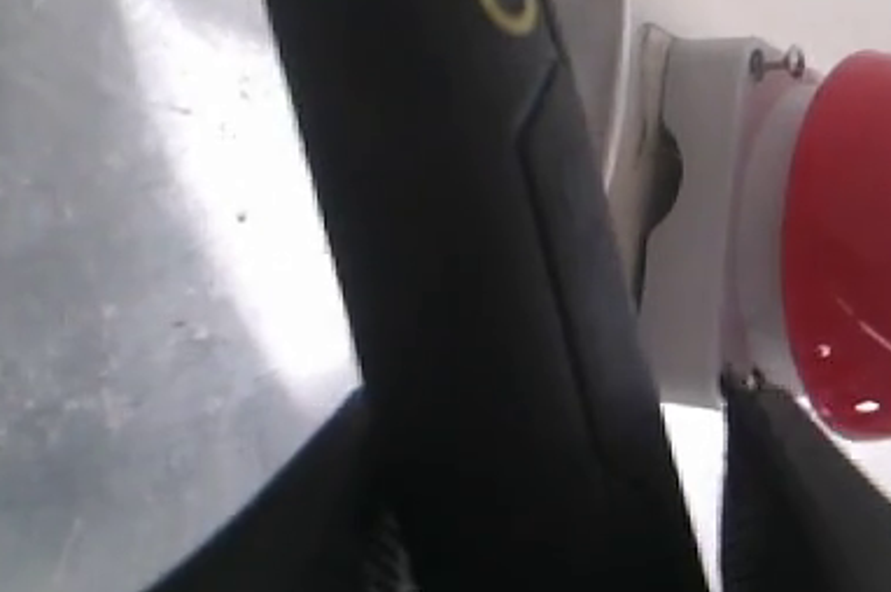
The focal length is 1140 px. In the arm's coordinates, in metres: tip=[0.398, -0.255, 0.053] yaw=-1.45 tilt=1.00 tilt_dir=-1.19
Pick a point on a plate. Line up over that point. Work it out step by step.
Plate: at (38, 241)
Going straight down, the gripper lands at: (175, 362)
Offset right in the image ≈ -0.018 m
Offset up in the image ≈ 0.019 m
Image right, in the arm's axes = (cos(yaw), sin(yaw)) = (cos(-1.45), sin(-1.45)) = (0.121, -0.993)
Image up, in the arm's axes = (-sin(yaw), cos(yaw)) = (0.993, 0.121)
Move = offset right · image right + offset up · image up = -0.018 · (0.121, -0.993) + 0.019 · (0.993, 0.121) = (0.017, 0.020) m
Goal = tip + move = (0.398, -0.255) + (0.017, 0.020) = (0.415, -0.235) m
Length of the move = √(0.017² + 0.020²) = 0.026 m
Already lined up (within 0.02 m)? 0.026 ≥ 0.02, so no
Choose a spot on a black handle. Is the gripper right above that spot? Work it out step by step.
Black handle: at (453, 122)
Going straight down, the gripper lands at: (175, 362)
Offset right in the image ≈ -0.027 m (as if seen from straight overhead; perspective puts the point's pixel right of the landing spot)
Offset up in the image ≈ 0.038 m
Image right, in the arm's axes = (cos(yaw), sin(yaw)) = (cos(-1.45), sin(-1.45)) = (0.121, -0.993)
Image up, in the arm's axes = (-sin(yaw), cos(yaw)) = (0.993, 0.121)
Move = offset right · image right + offset up · image up = -0.027 · (0.121, -0.993) + 0.038 · (0.993, 0.121) = (0.034, 0.031) m
Goal = tip + move = (0.398, -0.255) + (0.034, 0.031) = (0.432, -0.224) m
Length of the move = √(0.034² + 0.031²) = 0.046 m
Lined up (within 0.02 m)? 0.046 ≥ 0.02, so no
